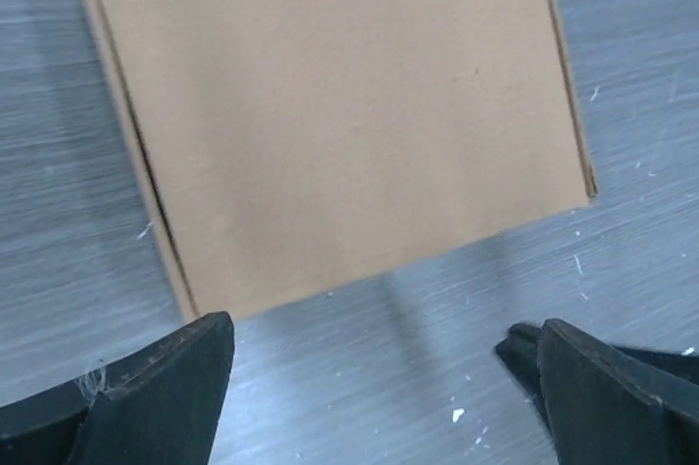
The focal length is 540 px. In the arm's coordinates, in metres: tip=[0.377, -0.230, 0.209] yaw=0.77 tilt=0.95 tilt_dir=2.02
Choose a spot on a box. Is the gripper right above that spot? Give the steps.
Box: pixel (346, 107)
Spot straight below the gripper: (274, 293)
Offset right in the picture ≈ 0.036 m
Offset up in the picture ≈ 0.096 m
Picture right, in the arm's axes = (cos(yaw), sin(yaw)) = (cos(0.77), sin(0.77)) = (0.718, 0.696)
Picture up, in the arm's axes = (-sin(yaw), cos(yaw)) = (-0.696, 0.718)
Move = offset right * picture right + offset up * picture up = 0.036 * (0.718, 0.696) + 0.096 * (-0.696, 0.718) = (-0.041, 0.094) m
Target = tip + move = (0.377, -0.230) + (-0.041, 0.094) = (0.336, -0.136) m
Distance to move = sqrt((-0.041)^2 + 0.094^2) = 0.103 m
Lined up (within 0.02 m)? 0.103 >= 0.02, so no
